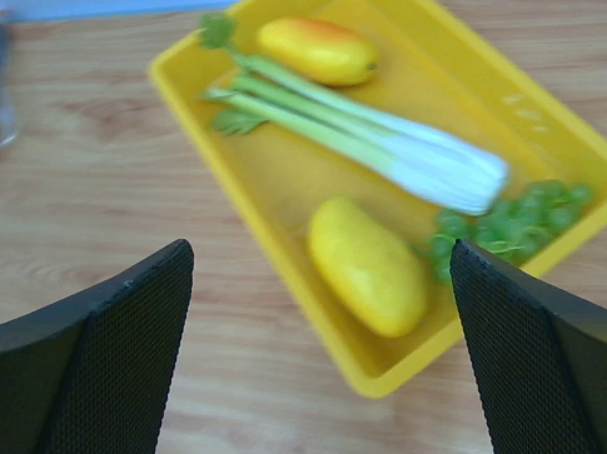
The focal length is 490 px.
With the camera held level facing north, which way from centre lies the yellow tray at [444, 79], west or east?
east
After turning this image 90 degrees to the right, is the yellow tray at [444, 79] in the bottom or top half?
bottom
